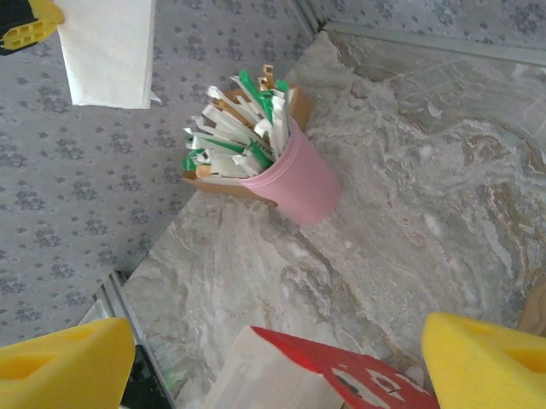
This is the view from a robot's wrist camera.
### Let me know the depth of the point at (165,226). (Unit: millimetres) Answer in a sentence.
The point at (165,226) sits 789 millimetres from the camera.

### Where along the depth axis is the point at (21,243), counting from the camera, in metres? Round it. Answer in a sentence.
The distance from the camera to the point at (21,243) is 0.61 metres.

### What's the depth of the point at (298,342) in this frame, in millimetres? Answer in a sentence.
In this image, the depth of the point at (298,342) is roughly 222 millimetres.

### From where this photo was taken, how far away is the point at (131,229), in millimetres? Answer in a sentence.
The camera is separated from the point at (131,229) by 739 millimetres.

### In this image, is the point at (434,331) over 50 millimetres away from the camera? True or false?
true

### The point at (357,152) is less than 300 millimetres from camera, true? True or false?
false

